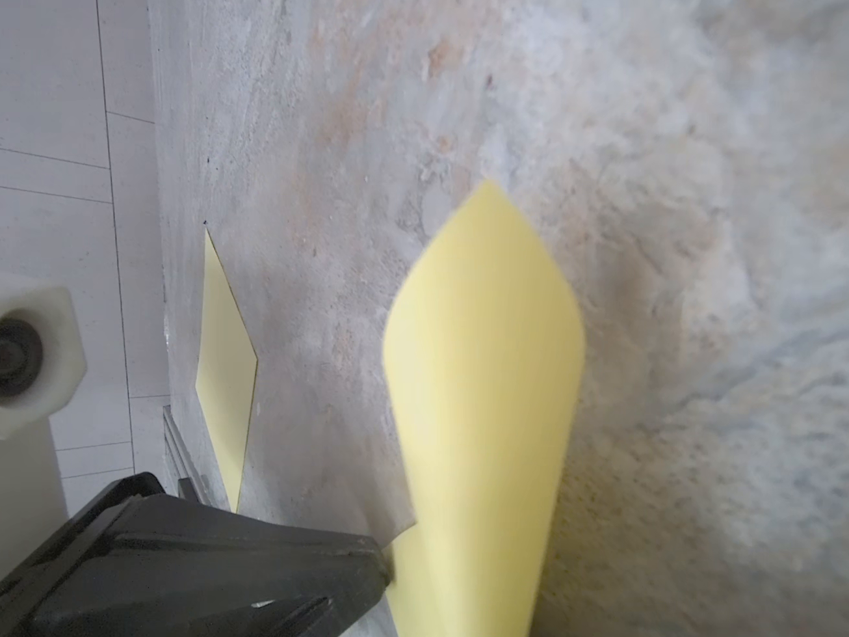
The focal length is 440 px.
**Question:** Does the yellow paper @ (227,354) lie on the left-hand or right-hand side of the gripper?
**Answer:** Left.

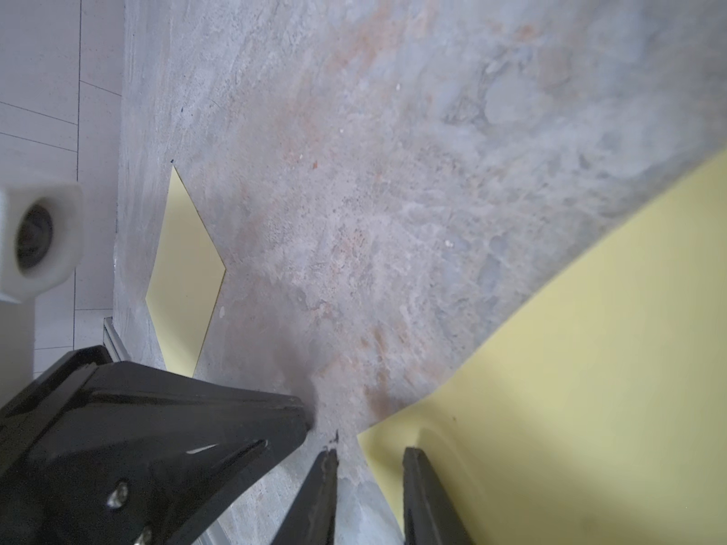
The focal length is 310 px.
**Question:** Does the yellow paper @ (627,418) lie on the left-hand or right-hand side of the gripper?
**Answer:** Right.

